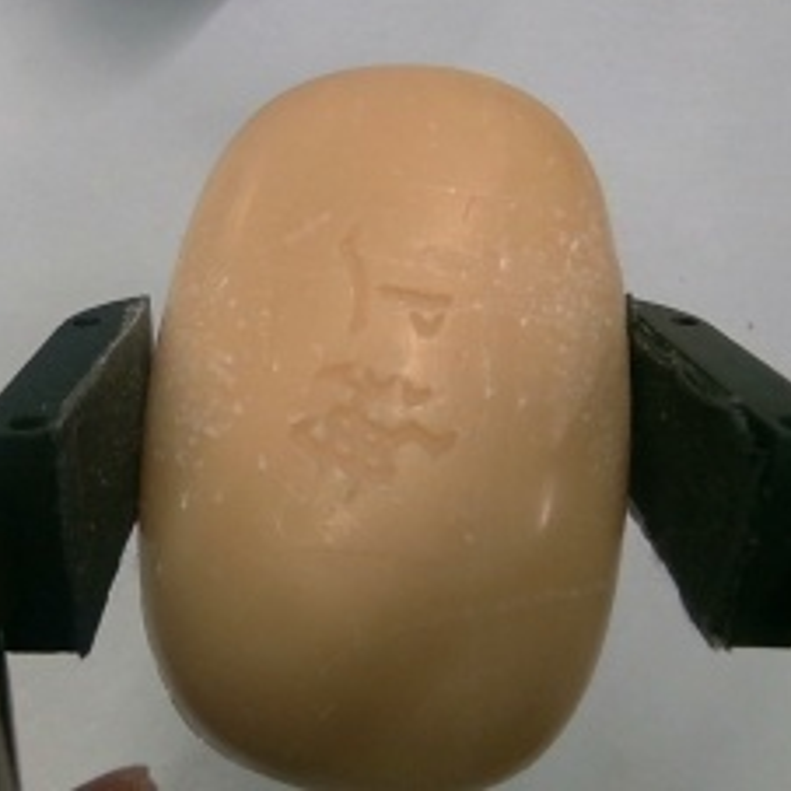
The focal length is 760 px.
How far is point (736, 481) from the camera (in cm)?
7.6
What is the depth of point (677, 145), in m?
0.200
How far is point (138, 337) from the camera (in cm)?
9.8
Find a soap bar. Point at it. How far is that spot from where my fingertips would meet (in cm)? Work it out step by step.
Where the fingertips would meet: at (362, 338), depth ≈ 10.8 cm
Soap bar: at (386, 435), depth ≈ 7.9 cm
Ahead = object depth - fingertip depth = 7.9 - 10.8 = -2.9 cm
Right of the fingertips ≈ 0.1 cm
Down from the fingertips ≈ 1.1 cm
Straight-line distance = √(ahead² + right² + down²) = √((-2.9)² + 0.1² + 1.1²) = 3.1 cm
